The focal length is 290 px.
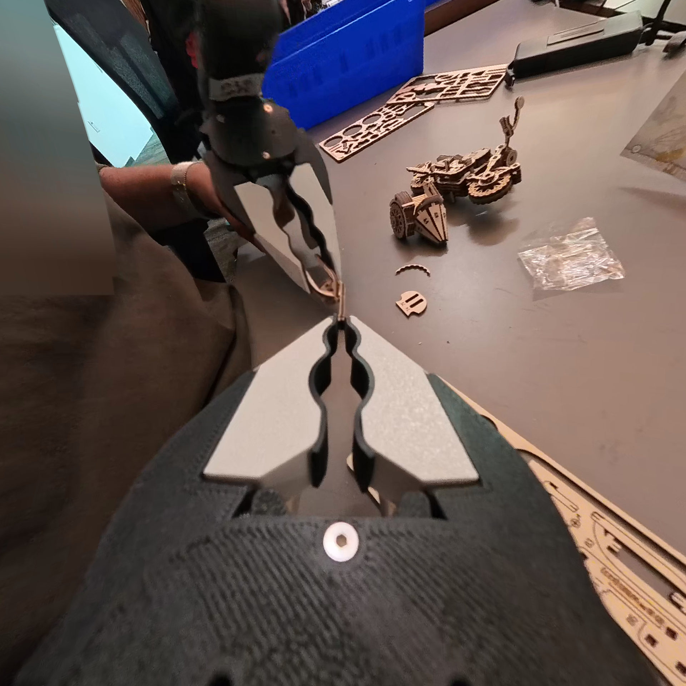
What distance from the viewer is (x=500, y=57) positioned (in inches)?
17.54

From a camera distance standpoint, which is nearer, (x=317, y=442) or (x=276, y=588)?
(x=276, y=588)

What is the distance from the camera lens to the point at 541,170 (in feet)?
0.957

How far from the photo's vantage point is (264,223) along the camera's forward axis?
234mm

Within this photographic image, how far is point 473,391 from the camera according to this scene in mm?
200

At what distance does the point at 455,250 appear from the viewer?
0.893ft

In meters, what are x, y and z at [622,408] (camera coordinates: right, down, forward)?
(0.163, 0.038, 0.168)

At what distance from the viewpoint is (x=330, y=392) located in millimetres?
235

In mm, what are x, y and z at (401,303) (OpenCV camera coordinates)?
(52, -35, 256)

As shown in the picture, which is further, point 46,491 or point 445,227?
point 445,227

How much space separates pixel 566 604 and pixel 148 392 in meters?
0.234

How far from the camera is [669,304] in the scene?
189 millimetres

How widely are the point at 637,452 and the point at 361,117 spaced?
1.884 ft

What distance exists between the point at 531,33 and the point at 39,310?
730mm

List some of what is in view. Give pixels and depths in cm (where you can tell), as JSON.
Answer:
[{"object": "toothed strip", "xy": [422, 268], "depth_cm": 27.3}, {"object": "thin stick", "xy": [341, 302]}, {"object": "plastic bag", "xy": [568, 256], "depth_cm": 22.9}, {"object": "blue plastic bin", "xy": [345, 63], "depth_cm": 46.9}, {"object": "sub-assembly", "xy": [326, 287], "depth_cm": 24.6}, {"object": "motorcycle model", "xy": [456, 189], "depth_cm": 28.4}]

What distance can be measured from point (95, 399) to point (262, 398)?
0.165 metres

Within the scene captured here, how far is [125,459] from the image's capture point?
0.181 metres

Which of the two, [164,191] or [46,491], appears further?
[164,191]
